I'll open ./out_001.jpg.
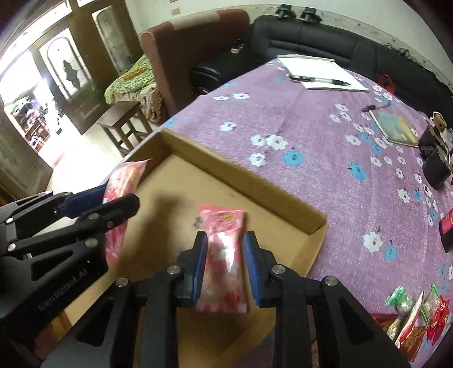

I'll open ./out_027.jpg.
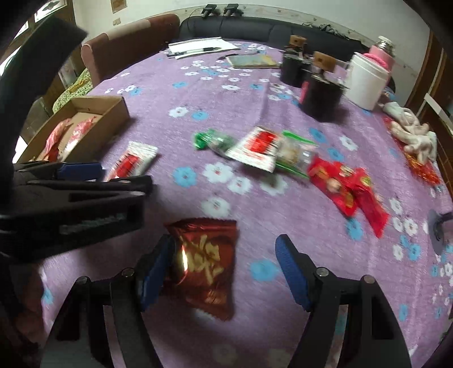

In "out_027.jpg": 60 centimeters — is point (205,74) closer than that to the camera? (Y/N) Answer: Y.
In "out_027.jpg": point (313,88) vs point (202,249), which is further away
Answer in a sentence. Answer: Of the two, point (313,88) and point (202,249), the farther is point (313,88).
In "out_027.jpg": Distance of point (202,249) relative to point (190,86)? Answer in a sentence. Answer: The segment joining point (190,86) and point (202,249) has a length of 25.6 centimeters.
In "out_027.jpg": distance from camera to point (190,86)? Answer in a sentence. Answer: Point (190,86) lies at roughly 24.9 centimeters from the camera.
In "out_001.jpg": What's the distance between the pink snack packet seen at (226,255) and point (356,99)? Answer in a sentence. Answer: The actual distance between the pink snack packet seen at (226,255) and point (356,99) is close to 38.7 centimeters.
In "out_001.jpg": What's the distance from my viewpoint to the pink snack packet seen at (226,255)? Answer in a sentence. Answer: The scene depth at the pink snack packet seen at (226,255) is 13.0 centimeters.
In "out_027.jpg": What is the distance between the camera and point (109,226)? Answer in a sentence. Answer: Point (109,226) is at a depth of 6.7 centimeters.
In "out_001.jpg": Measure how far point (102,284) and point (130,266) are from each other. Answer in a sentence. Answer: The real-world distance between point (102,284) and point (130,266) is approximately 5.2 centimeters.
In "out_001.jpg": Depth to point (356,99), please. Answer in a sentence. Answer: The picture puts point (356,99) at a depth of 25.1 centimeters.
